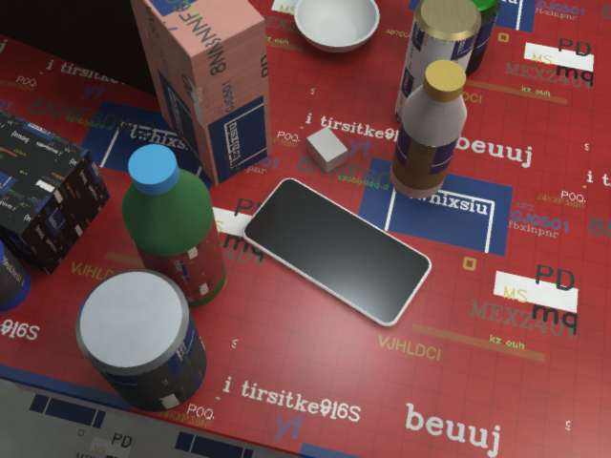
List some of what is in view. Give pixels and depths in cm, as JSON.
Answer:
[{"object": "bowl", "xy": [336, 23], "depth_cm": 71.4}, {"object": "phone", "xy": [338, 252], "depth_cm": 58.5}]

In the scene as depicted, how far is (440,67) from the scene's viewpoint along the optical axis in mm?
513

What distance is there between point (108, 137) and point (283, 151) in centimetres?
16.6

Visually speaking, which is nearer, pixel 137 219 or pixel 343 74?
pixel 137 219

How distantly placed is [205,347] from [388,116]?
28.2cm

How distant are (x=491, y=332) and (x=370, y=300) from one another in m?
0.10

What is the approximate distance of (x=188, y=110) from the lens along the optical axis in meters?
0.56

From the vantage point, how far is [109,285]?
459 millimetres

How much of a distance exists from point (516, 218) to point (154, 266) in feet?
1.05

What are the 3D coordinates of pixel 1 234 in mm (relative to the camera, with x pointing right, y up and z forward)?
(-240, -4, 541)

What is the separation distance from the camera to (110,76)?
677mm

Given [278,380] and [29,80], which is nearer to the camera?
[278,380]

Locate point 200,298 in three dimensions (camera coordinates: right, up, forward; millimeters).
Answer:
(-85, -56, 555)

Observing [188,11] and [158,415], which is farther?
[158,415]

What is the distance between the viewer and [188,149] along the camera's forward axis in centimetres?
63.9

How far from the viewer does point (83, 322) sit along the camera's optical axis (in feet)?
1.47

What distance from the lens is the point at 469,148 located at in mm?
647

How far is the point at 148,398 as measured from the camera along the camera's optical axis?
487mm
